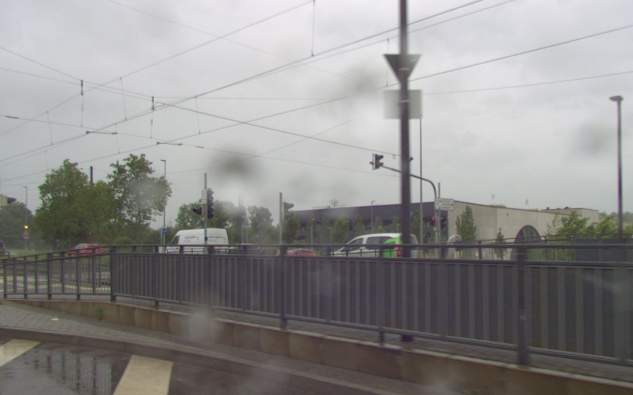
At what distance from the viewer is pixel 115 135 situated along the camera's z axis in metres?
21.6

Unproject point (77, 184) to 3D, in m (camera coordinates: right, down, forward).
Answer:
(-34.34, -1.77, 75.08)

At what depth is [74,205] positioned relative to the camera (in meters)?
76.6

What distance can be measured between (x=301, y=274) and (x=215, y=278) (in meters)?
1.58

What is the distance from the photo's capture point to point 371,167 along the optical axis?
1093 inches

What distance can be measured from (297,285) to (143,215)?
182 feet

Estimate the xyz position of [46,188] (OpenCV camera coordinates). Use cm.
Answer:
(-3796, -109, 7337)

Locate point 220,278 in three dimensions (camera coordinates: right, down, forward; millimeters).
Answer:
(-1284, 1053, 6860)

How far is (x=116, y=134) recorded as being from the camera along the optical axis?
21.6 meters

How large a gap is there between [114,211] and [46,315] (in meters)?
52.2

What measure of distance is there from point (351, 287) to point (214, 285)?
231cm

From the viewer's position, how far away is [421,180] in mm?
31721

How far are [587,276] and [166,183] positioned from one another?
2136 inches

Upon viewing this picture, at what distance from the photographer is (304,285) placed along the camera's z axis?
18.9 feet

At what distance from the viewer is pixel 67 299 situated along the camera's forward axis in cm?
1061

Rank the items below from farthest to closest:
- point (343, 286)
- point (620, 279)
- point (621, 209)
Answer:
point (621, 209) > point (620, 279) > point (343, 286)

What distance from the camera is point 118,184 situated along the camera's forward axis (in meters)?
59.8

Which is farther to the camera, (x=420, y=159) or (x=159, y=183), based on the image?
(x=159, y=183)

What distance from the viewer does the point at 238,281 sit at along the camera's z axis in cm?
668

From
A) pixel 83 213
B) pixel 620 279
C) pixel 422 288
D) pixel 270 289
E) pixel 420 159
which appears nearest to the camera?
pixel 422 288

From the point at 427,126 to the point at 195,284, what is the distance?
27430 mm

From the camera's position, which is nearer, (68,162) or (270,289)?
(270,289)

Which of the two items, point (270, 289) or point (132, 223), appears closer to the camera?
point (270, 289)
